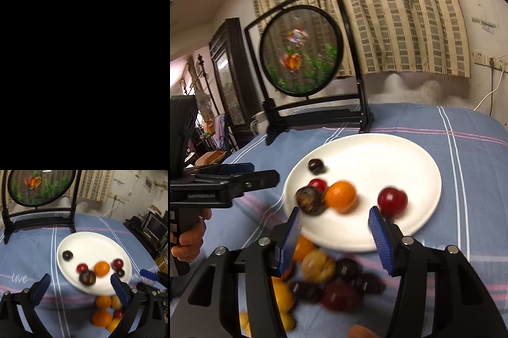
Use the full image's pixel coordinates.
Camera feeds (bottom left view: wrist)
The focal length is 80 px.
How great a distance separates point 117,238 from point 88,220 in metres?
0.209

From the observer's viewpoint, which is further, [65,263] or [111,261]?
[111,261]

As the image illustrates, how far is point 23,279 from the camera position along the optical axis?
0.516 ft

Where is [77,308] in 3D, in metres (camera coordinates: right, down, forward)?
(-0.013, 0.129, 0.154)

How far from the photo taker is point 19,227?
273mm

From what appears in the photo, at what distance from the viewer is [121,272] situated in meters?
0.217

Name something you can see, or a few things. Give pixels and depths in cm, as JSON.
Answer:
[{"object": "white plate", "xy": [93, 242], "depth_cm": 31.8}, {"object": "blue striped tablecloth", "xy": [22, 253], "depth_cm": 21.6}, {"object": "orange", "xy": [101, 268], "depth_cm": 20.7}, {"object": "red plum", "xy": [118, 264], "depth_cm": 23.0}, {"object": "black stand", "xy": [39, 221], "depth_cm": 30.4}, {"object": "small dark fruit", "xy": [120, 272], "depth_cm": 21.7}]

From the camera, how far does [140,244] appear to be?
43.1 centimetres

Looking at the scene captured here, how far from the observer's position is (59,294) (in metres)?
0.169

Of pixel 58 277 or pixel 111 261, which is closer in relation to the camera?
pixel 58 277

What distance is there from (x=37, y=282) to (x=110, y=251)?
286mm

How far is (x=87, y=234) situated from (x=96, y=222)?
19.5cm

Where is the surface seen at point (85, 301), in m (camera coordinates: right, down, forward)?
(0.005, 0.116, 0.170)

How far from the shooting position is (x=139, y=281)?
0.759ft

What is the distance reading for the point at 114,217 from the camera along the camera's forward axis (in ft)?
3.540

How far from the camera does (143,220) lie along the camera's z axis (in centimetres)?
99.7

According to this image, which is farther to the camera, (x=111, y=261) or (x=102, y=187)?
(x=102, y=187)

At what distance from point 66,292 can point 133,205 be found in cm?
149.6
